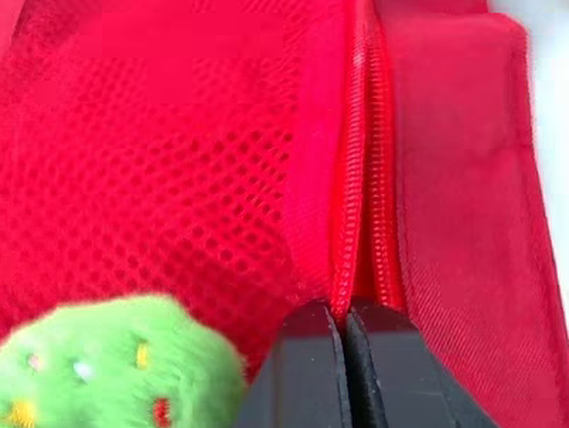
which one is more distant the surface at (278, 278) or the surface at (58, 54)
a: the surface at (278, 278)
b: the surface at (58, 54)
b
For this image, determine the depth of the surface at (487, 201).
a: 8.9 centimeters
b: 14.2 centimeters
c: 5.6 centimeters
d: 3.6 centimeters
b
Would you say the surface at (419, 356) or the surface at (225, 217) is farther from the camera?
a: the surface at (419, 356)
b: the surface at (225, 217)
b
Which is farther from the spot the photo was taken from, the surface at (422, 305) or the surface at (78, 364)?
a: the surface at (78, 364)
b: the surface at (422, 305)
b
